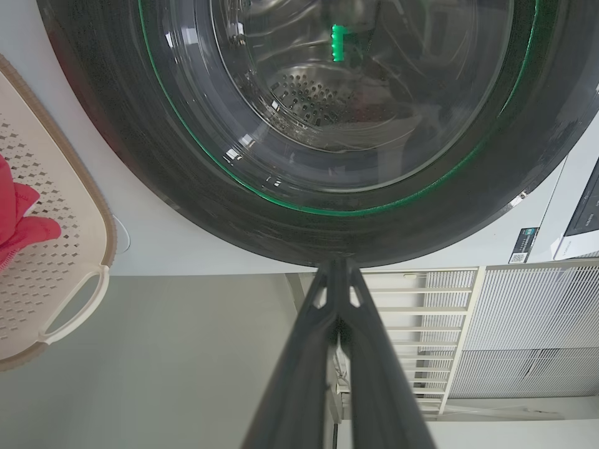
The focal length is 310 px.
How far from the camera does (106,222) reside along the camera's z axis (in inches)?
16.64

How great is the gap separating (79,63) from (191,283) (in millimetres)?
631

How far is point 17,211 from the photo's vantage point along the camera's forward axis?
12.46 inches

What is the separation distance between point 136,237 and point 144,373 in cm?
35.3

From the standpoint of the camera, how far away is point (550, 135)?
0.794 feet

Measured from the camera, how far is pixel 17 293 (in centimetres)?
38.3

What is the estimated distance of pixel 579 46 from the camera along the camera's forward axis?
20.4cm

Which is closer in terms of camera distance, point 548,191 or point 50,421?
point 548,191

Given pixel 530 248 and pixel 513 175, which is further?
pixel 530 248

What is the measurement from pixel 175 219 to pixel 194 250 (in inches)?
2.24

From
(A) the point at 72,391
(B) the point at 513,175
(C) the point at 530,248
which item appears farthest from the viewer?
(A) the point at 72,391

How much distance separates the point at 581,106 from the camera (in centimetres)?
22.8

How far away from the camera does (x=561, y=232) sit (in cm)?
34.6

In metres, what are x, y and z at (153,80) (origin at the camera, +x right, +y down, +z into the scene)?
(-0.129, -0.129, 0.284)

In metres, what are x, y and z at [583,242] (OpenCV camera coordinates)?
(0.370, 0.025, 0.352)

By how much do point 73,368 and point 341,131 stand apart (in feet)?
1.77

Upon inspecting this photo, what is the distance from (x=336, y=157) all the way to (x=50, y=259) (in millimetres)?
378

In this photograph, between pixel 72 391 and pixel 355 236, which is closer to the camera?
pixel 355 236

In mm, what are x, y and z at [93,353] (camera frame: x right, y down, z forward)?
(-340, 215, 548)

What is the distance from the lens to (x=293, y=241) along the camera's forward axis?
37.6cm

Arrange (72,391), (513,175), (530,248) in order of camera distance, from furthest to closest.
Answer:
(72,391) > (530,248) > (513,175)

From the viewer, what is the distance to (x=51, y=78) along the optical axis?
1.084ft

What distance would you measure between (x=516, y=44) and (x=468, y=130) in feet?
0.26
